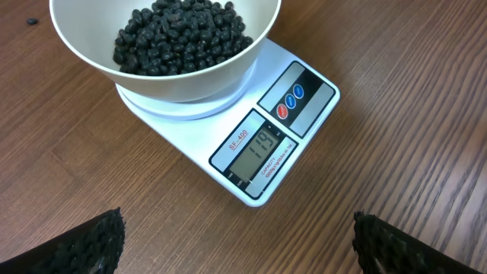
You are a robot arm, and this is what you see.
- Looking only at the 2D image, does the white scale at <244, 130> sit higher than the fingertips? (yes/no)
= Yes
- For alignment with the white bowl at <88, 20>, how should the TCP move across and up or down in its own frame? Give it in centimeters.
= 13.0 left and 7.1 up
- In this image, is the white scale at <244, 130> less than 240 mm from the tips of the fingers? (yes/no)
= Yes
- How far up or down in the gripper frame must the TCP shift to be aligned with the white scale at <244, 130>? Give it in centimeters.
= 2.3 down
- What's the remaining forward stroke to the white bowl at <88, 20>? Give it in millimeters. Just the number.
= 157
